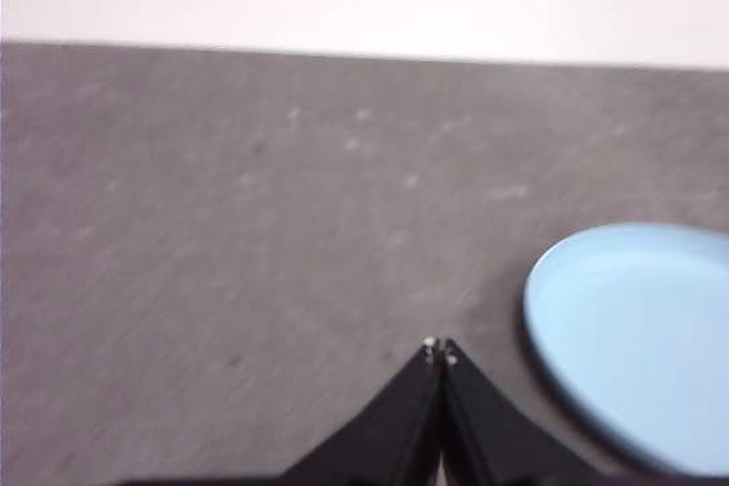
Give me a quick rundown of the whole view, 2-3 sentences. A mottled grey-brown surface fills most of the frame, with a pale strip along the top. A round light blue plate or shallow dish is partly cut off by the frame, and dark gripper fingers show at the bottom. The image is a bit blurry.
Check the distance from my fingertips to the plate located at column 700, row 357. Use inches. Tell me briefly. 9.7 inches from the fingertips.
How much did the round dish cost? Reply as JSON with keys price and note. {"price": null, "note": "can't tell the price from a photo"}
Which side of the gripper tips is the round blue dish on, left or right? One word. Right
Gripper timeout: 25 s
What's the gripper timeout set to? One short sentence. The gripper timeout is 25 s.
